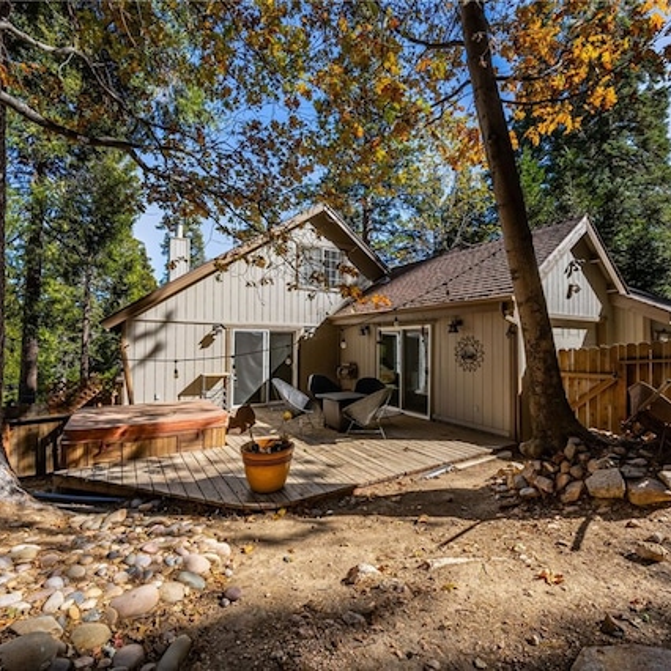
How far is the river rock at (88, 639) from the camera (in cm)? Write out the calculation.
Edge pixels: (69, 636), (111, 636)
True size ≈ 21.7 cm
Apparent size = 111 - 69 = 42 px
Focal length ≈ 400 px
Depth = focal length × true size / apparent size = 400 × 21.7 / 42 = 206.7 cm
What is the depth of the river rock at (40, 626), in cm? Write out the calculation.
Edge pixels: (10, 627), (61, 627)
True size ≈ 26.8 cm
Apparent size = 61 - 10 = 51 px
Depth = focal length × true size / apparent size = 400 × 26.8 / 51 = 210.2 cm
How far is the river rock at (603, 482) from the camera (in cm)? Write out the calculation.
Edge pixels: (585, 484), (625, 484)
True size ≈ 36.3 cm
Apparent size = 625 - 585 = 40 px
Depth = focal length × true size / apparent size = 400 × 36.3 / 40 = 363.0 cm
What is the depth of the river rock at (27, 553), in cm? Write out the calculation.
Edge pixels: (9, 553), (38, 553)
True size ≈ 21.6 cm
Apparent size = 38 - 9 = 29 px
Depth = focal length × true size / apparent size = 400 × 21.6 / 29 = 297.9 cm
